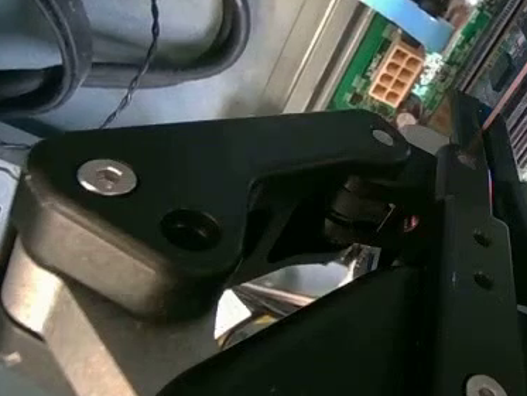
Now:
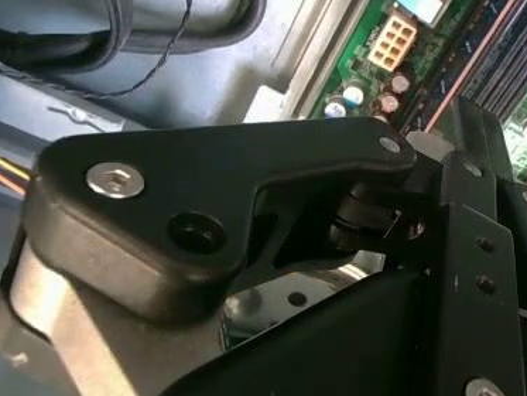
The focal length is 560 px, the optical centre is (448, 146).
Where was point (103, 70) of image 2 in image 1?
[63, 109]
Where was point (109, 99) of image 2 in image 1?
hidden
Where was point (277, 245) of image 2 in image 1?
on the gripper
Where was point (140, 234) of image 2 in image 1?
on the gripper
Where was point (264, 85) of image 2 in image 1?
hidden
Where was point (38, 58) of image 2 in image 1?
out of view
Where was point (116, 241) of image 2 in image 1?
on the gripper
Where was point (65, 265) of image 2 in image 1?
on the gripper
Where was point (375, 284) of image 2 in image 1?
on the gripper
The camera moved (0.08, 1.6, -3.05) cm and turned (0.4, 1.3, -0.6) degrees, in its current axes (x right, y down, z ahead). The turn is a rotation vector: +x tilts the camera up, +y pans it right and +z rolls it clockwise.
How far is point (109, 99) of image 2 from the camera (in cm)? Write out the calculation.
In image 1: hidden, so can't triangulate
Estimated depth ≈ 22.8 cm
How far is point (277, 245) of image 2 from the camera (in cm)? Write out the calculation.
In image 1: it moves with the camera, so can't triangulate
Estimated depth ≈ 9.7 cm
